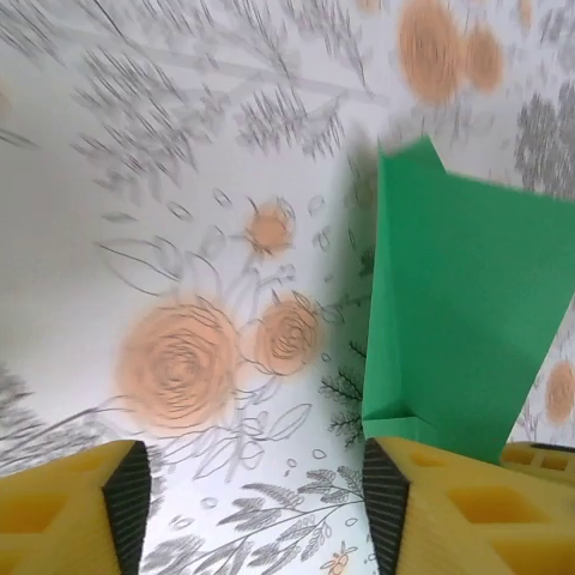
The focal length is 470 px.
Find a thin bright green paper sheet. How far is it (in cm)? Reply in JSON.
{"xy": [480, 264], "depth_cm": 15.8}
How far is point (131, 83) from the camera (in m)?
0.131
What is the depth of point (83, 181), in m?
0.126
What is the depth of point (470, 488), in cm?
6.9
